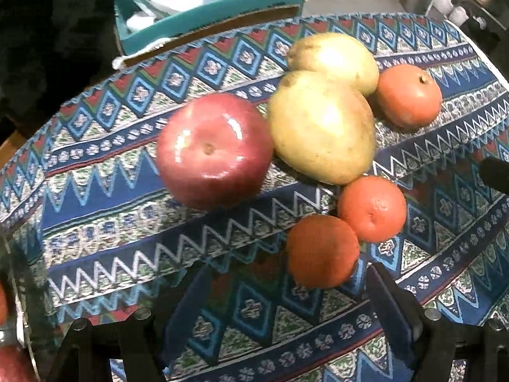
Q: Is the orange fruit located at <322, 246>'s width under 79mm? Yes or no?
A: yes
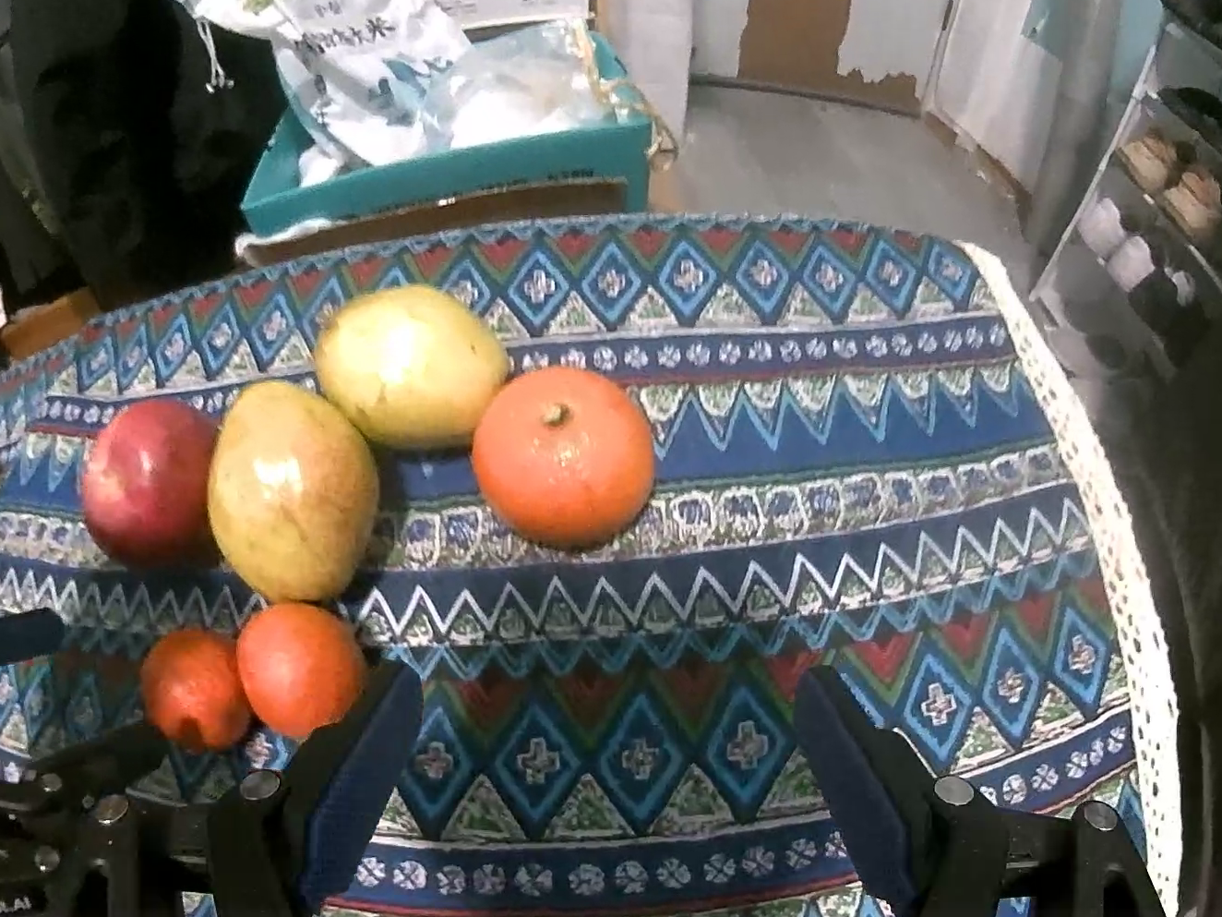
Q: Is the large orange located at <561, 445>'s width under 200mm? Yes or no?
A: yes
